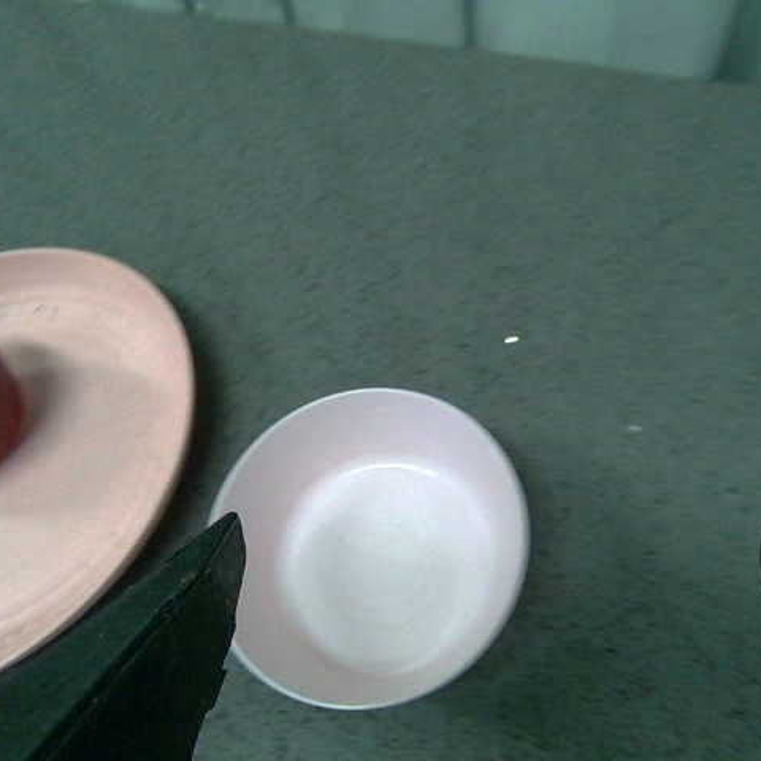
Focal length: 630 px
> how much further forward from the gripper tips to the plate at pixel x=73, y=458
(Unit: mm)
Roughly 174 millimeters ahead of the tips.
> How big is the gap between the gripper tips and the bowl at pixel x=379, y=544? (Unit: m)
0.181 meters in a straight line.
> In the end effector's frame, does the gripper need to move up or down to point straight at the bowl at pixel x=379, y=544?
It's down.
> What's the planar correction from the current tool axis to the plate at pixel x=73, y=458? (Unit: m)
Move 0.189 meters left and 0.116 meters down.
